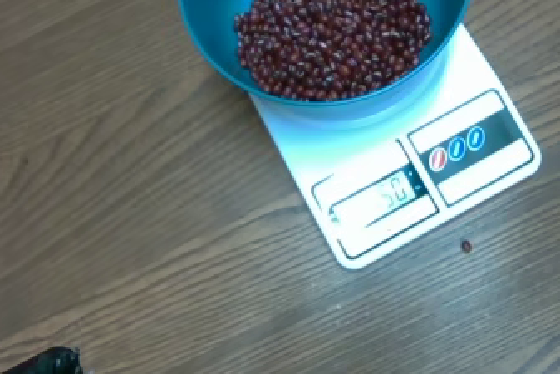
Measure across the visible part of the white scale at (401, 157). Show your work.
True span ≈ 15.2 cm
Edges: (299, 186), (499, 81)
Apparent span = √((499 − 299)² + (186 − 81)²) = 226 px
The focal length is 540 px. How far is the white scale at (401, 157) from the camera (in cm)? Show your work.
Depth = focal length × true span / apparent span = 540 × 15.2 / 226 = 36.3 cm
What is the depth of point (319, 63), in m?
0.330
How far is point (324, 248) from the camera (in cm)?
37.2
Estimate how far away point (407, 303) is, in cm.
36.0
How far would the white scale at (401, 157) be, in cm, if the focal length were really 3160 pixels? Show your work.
Depth = focal length × true span / apparent span = 3160 × 15.2 / 226 = 212.5 cm
